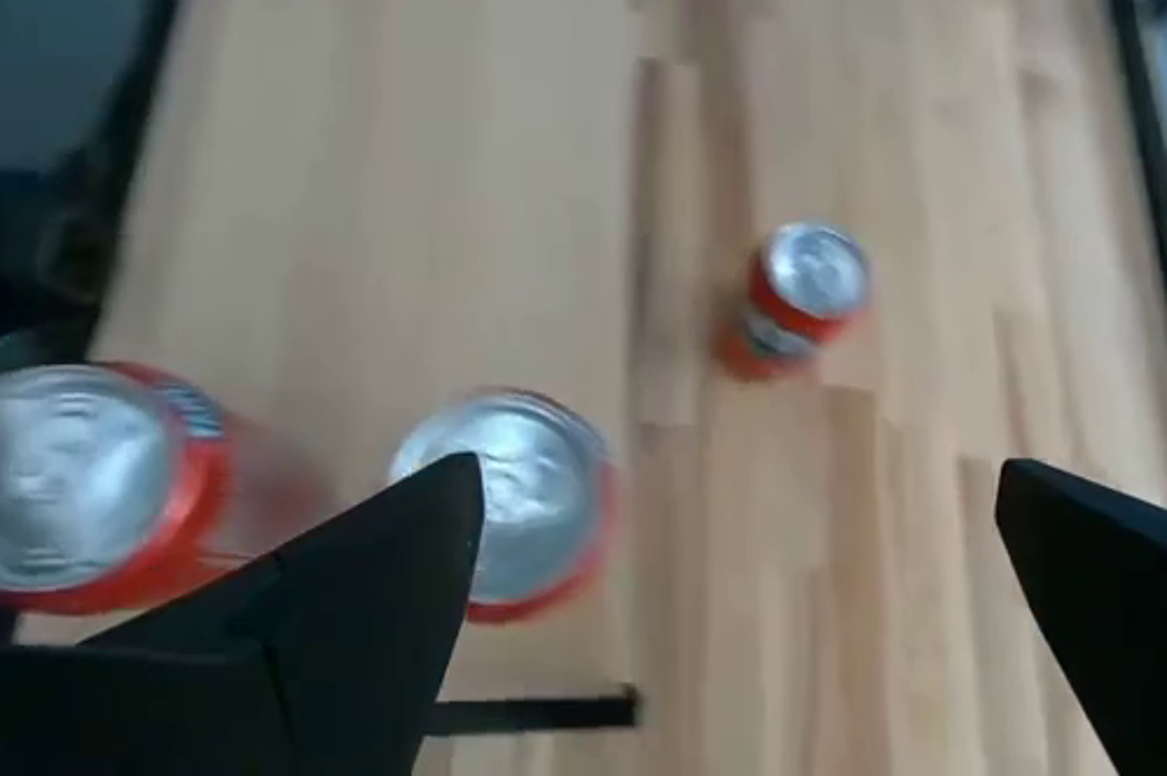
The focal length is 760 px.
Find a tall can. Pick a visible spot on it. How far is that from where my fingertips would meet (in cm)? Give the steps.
Where the fingertips would meet: at (760, 485), depth ≈ 10.9 cm
Tall can: at (108, 492), depth ≈ 18.0 cm
Forward = object depth - fingertip depth = 18.0 - 10.9 = 7.1 cm
Right of the fingertips ≈ -15.0 cm
Down from the fingertips ≈ 1.4 cm
Distance = √(forward² + right² + down²) = √(7.1² + (-15.0)² + 1.4²) = 16.7 cm
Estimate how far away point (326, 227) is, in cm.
48.8
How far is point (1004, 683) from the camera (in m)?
0.471
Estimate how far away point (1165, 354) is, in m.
0.563
